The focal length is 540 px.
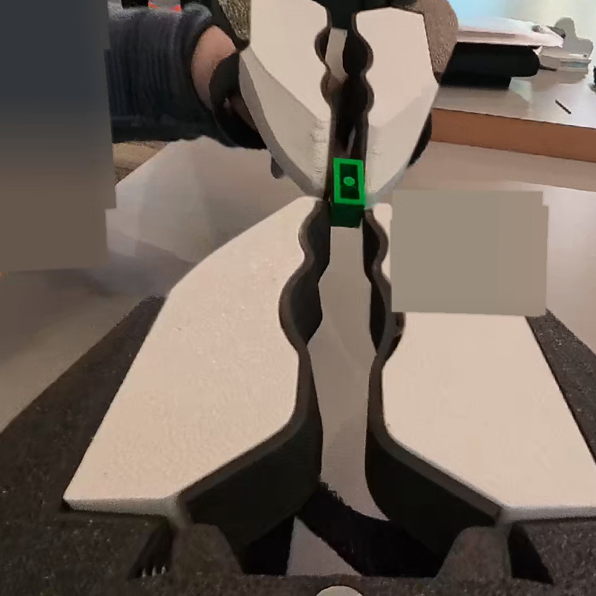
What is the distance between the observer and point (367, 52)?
173mm

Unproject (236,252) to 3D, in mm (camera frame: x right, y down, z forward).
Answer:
(-11, -10, 107)

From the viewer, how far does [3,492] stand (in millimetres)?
70

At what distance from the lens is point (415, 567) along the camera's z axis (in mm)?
178

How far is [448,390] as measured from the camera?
7.8 centimetres

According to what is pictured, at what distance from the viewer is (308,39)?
17.0 cm

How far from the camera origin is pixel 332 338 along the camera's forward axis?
0.858 feet

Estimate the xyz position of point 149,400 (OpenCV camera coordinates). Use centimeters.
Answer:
(-2.0, 1.3, 7.9)

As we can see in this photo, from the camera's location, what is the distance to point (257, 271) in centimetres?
10.1

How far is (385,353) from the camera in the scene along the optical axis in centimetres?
8.9

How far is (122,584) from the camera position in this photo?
60 millimetres

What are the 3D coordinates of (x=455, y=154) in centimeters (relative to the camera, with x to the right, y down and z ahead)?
(14.1, -12.8, 45.2)
